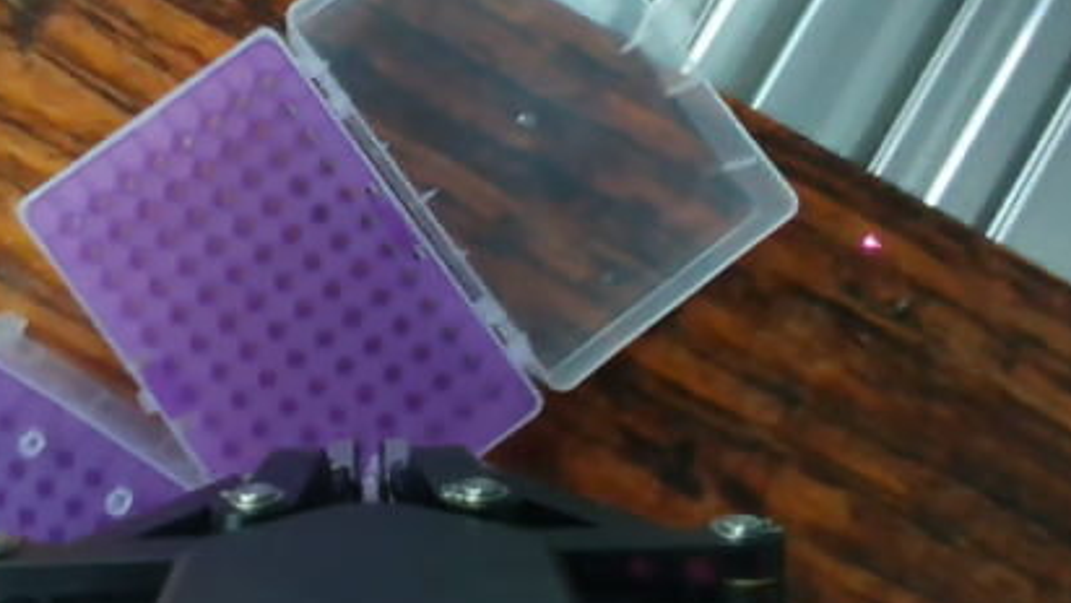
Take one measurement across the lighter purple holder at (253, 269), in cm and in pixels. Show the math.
Real size ~ 8.1 cm
Opposite edges: (149, 401), (406, 216)
Size in the image = sqrt((406 - 149)**2 + (401 - 216)**2) = 317 px
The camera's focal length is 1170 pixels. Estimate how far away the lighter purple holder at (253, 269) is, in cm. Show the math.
Distance from the camera = focal length * real size / size in the image = 1170 * 8.1 / 317 = 29.9 cm
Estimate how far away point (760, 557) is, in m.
0.12
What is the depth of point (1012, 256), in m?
0.34
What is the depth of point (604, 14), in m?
0.34
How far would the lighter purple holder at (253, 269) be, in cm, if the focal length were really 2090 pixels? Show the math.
Distance from the camera = focal length * real size / size in the image = 2090 * 8.1 / 317 = 53.4 cm
